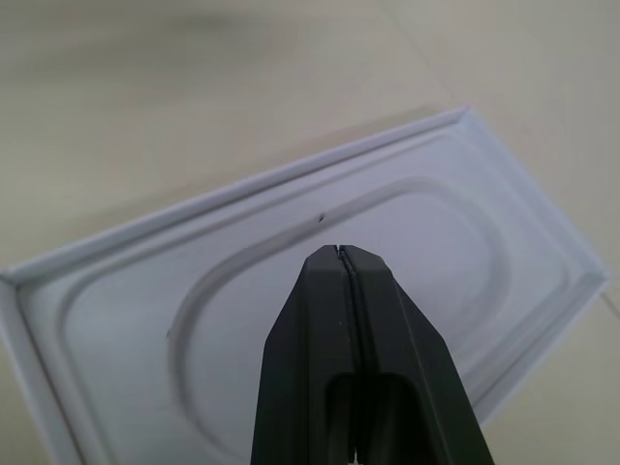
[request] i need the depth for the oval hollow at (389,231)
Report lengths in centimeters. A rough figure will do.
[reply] 14 centimeters.
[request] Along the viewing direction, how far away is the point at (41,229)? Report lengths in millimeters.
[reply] 99 millimeters.
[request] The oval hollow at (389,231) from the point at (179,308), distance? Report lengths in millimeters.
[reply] 78 millimeters.
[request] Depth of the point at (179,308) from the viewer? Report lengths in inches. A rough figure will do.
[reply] 4 inches.
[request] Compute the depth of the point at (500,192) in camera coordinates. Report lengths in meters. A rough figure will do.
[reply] 0.16 meters.
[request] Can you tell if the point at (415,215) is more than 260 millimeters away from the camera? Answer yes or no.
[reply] No.
